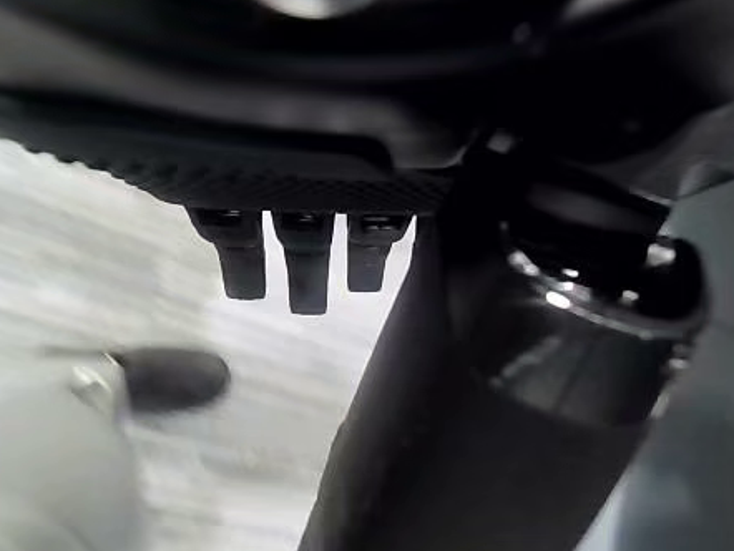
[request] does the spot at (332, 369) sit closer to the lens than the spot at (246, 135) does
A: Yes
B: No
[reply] B
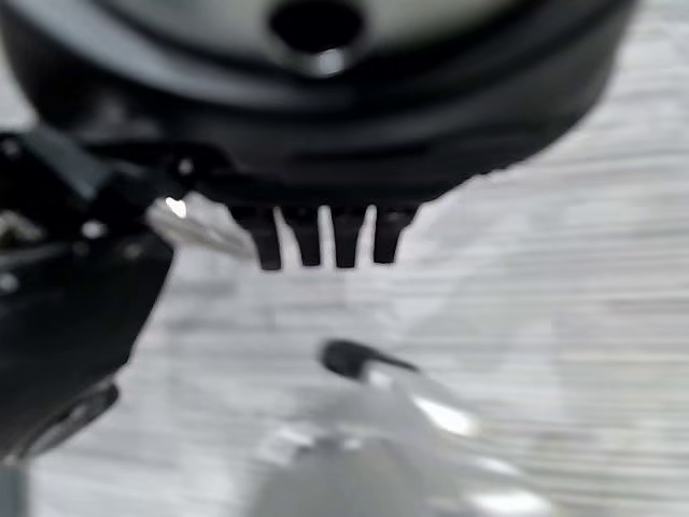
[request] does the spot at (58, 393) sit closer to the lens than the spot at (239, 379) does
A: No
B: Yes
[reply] B
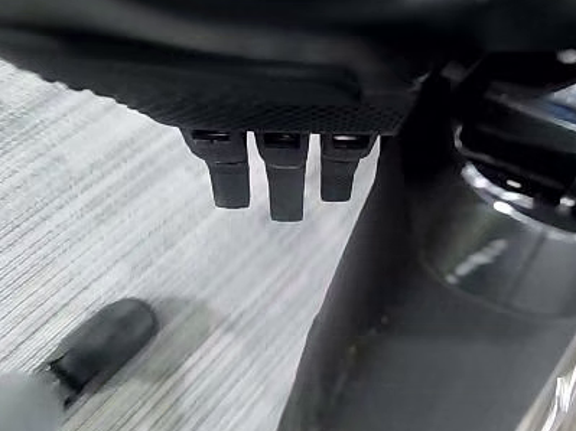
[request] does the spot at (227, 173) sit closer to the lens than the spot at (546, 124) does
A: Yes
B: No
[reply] B
